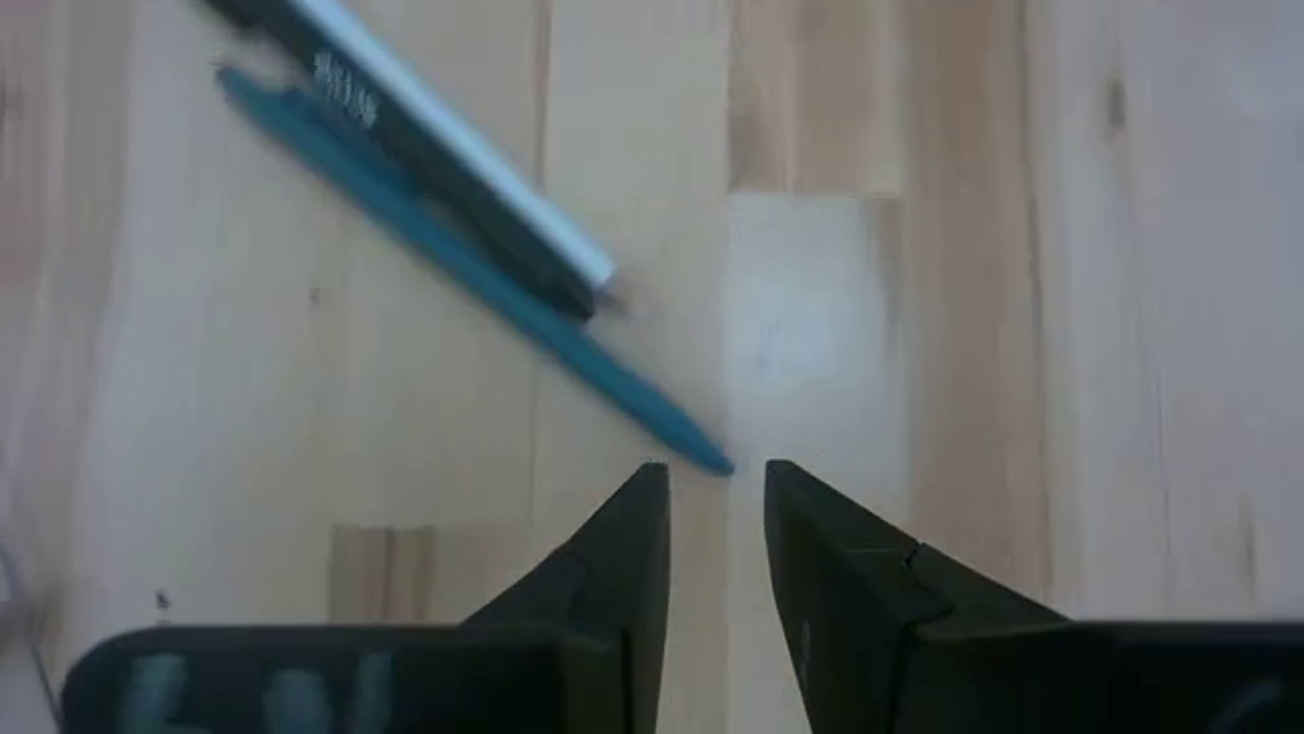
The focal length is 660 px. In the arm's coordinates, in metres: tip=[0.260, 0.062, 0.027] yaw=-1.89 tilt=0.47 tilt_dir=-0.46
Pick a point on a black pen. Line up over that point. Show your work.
Black pen: pixel (536, 243)
Going straight down, the gripper lands at: (687, 470)
Error right in the picture ≈ -0.035 m
Error up in the picture ≈ 0.051 m
Picture right, in the arm's axes = (cos(yaw), sin(yaw)) = (cos(-1.89), sin(-1.89)) = (-0.314, -0.949)
Picture up, in the arm's axes = (-sin(yaw), cos(yaw)) = (0.949, -0.314)
Move = error right × picture right + error up × picture up = -0.035 × (-0.314, -0.949) + 0.051 × (0.949, -0.314) = (0.059, 0.017) m
Goal = tip + move = (0.260, 0.062) + (0.059, 0.017) = (0.319, 0.079) m
Length of the move = √(0.059² + 0.017²) = 0.061 m
Lined up to begin with (within 0.02 m)? 0.061 ≥ 0.02, so no
